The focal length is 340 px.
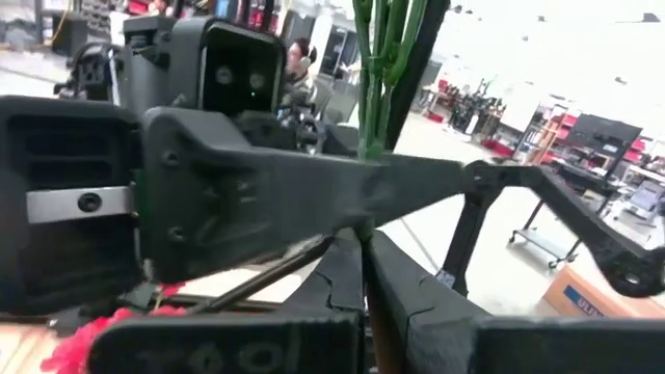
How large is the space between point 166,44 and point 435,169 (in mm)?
163

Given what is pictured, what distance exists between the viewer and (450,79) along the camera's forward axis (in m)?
5.279

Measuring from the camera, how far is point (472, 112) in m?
5.233

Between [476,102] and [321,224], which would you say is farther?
[476,102]

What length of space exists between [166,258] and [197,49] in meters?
0.098

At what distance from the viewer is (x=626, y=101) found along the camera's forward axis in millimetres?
3976

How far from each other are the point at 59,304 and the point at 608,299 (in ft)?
10.170

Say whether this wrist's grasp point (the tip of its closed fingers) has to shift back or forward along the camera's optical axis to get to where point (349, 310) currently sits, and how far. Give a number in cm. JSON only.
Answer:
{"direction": "back", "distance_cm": 4.9}

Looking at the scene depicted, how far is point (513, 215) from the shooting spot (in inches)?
174.62

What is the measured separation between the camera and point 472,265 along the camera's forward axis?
2.924 meters

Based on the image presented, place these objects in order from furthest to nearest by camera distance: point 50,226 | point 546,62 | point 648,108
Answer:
point 546,62
point 648,108
point 50,226

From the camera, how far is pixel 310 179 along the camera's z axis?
0.350 feet

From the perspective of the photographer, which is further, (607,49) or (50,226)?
(607,49)

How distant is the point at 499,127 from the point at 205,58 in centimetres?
558.1

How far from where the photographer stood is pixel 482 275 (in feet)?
9.269

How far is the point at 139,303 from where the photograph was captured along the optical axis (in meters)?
0.563

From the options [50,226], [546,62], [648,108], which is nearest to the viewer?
[50,226]

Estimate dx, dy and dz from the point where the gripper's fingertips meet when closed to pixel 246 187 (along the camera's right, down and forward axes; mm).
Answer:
(-39, -20, 3)

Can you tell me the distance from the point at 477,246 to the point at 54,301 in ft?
11.711

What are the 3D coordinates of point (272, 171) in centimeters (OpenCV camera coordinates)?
(-2.0, -0.6, 11.0)

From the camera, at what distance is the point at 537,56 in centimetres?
454.2

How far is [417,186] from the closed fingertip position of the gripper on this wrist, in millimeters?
34

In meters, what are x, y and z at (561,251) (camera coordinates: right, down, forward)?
(2.303, 0.634, 3.381)

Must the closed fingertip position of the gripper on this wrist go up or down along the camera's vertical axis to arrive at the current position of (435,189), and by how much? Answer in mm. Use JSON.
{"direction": "up", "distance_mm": 19}

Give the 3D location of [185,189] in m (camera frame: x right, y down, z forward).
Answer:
(-0.049, 0.000, 0.110)

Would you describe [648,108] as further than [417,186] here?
Yes

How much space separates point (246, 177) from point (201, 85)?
0.237ft
